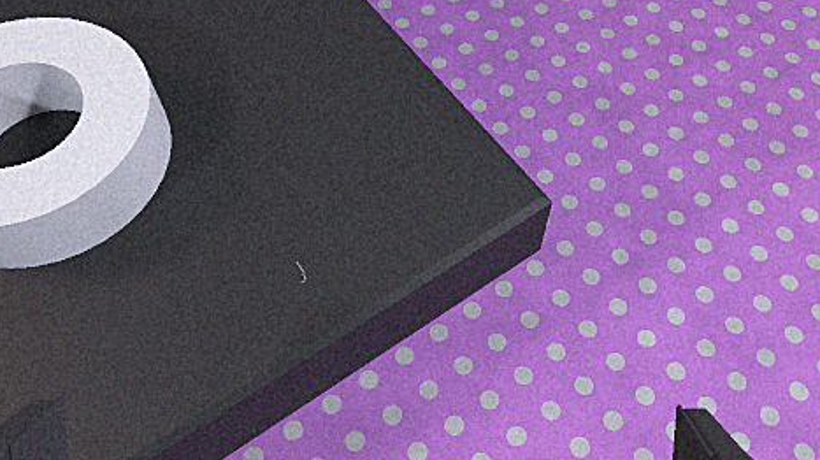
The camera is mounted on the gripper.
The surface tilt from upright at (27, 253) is 0°.
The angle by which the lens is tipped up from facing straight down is 29°.
